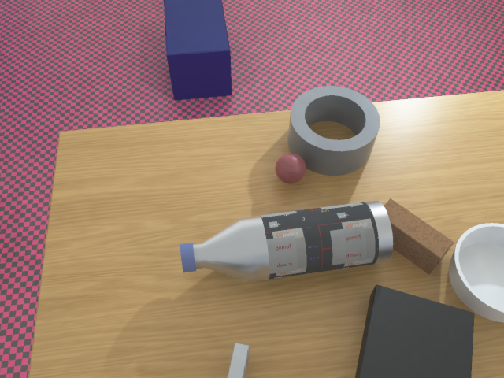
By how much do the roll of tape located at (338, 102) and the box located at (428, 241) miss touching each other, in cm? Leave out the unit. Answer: 7.1
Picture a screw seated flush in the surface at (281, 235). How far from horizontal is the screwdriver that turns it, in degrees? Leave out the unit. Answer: 79
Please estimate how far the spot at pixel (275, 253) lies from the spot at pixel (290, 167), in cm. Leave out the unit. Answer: 13.1
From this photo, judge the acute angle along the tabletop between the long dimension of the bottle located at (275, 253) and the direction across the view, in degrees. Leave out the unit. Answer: 9
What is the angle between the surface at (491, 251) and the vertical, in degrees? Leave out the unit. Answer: 90
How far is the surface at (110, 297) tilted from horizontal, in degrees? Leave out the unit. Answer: 0
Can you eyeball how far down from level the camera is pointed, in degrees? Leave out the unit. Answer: 55
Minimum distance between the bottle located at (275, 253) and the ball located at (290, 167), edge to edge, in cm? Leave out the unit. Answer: 5.8
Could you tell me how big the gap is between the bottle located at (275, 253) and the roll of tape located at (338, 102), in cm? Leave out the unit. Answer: 7.0
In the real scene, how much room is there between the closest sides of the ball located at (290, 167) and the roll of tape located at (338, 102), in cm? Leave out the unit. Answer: 0.7
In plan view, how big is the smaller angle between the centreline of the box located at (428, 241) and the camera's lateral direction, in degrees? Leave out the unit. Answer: 44
